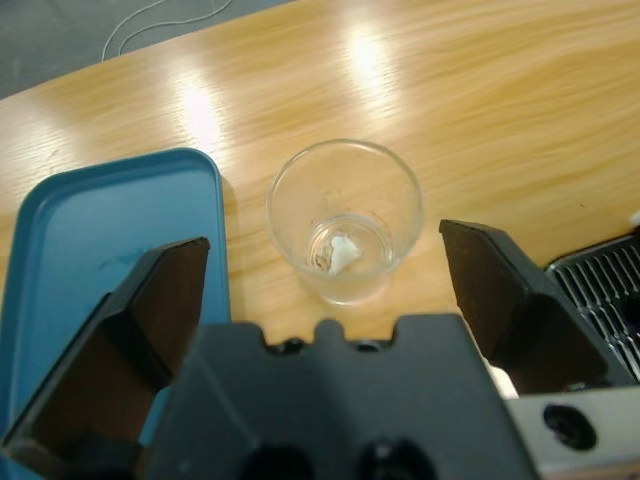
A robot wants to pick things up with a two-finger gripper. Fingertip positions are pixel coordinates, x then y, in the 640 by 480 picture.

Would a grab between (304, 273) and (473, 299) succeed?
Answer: No

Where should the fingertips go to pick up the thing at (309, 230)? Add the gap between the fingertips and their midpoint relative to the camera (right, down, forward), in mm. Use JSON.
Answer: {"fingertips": [[261, 233], [429, 221]], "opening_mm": 90, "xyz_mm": [9, -17, 158]}

